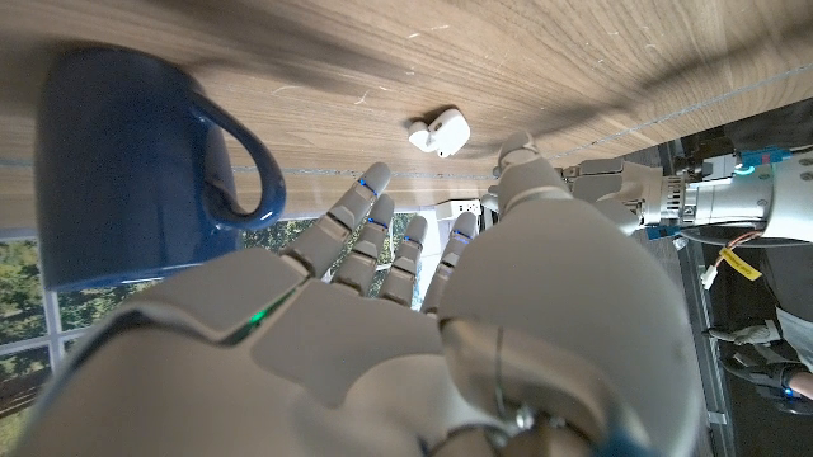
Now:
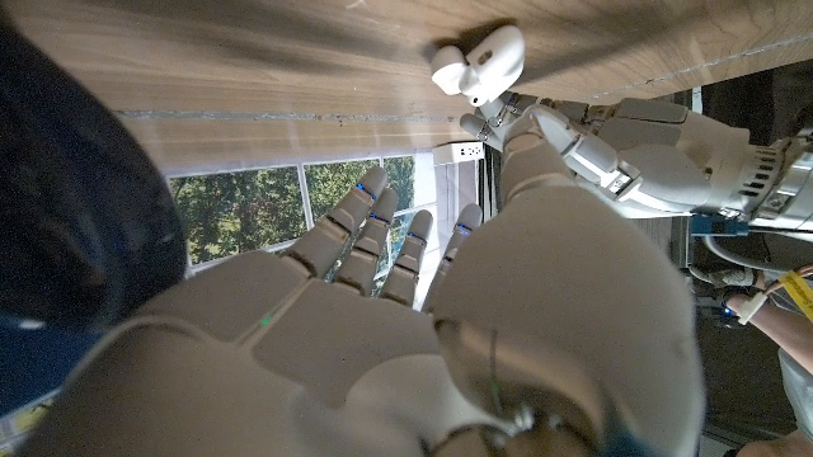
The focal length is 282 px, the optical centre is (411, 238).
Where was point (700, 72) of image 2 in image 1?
[634, 135]
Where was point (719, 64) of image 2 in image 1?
[643, 128]
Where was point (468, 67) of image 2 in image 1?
[429, 133]
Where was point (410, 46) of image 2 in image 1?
[394, 122]
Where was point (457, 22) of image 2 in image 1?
[420, 108]
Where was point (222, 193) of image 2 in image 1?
[258, 238]
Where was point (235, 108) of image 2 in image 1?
[283, 164]
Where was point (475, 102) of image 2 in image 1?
[441, 154]
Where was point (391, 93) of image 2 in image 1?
[388, 153]
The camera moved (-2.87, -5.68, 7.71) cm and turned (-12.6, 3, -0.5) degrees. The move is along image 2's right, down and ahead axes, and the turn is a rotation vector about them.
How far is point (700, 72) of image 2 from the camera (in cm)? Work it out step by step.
Same point in image 1: (634, 135)
Lens distortion: small, but non-square pixels can throw off triangulation
Depth ≈ 38.3 cm
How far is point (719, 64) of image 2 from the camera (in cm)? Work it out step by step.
Same point in image 1: (643, 128)
Lens distortion: small, but non-square pixels can throw off triangulation
Depth ≈ 34.6 cm
